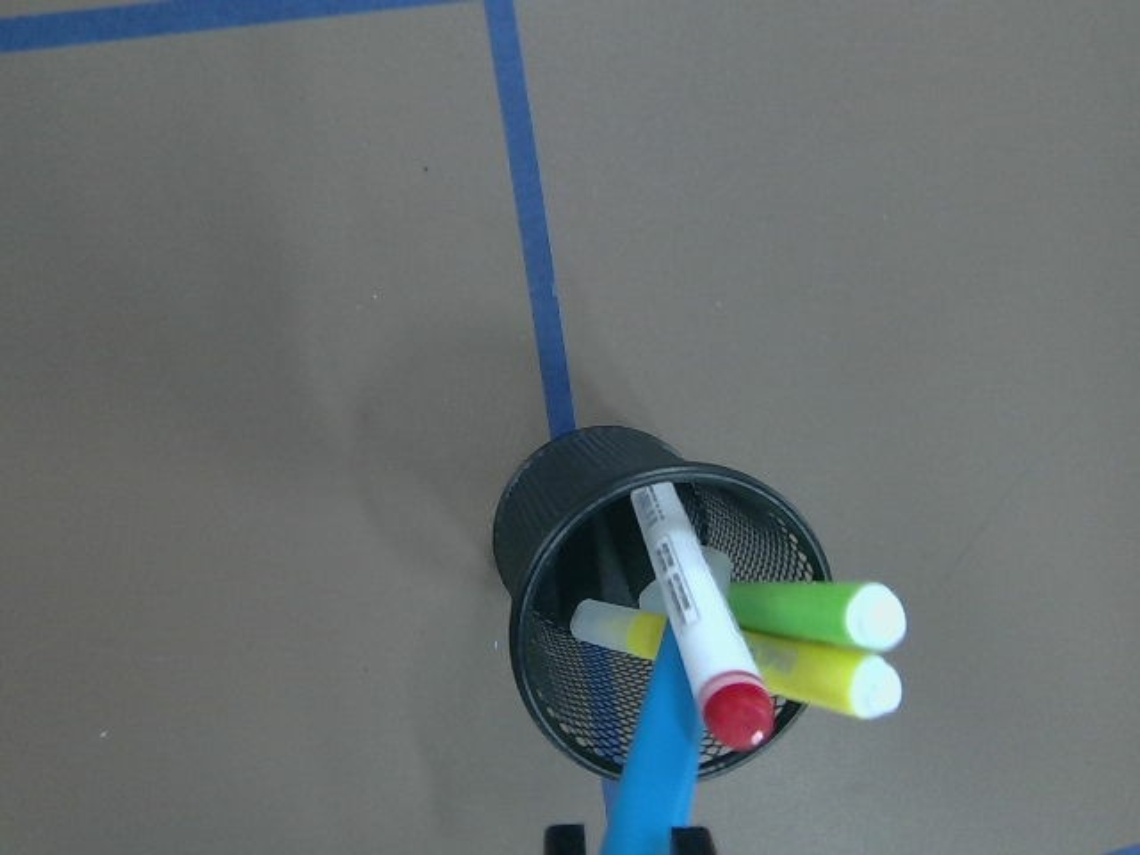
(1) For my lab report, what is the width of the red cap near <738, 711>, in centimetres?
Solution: 1.3 cm.
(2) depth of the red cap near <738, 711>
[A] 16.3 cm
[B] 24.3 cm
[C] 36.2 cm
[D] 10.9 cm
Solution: [A] 16.3 cm
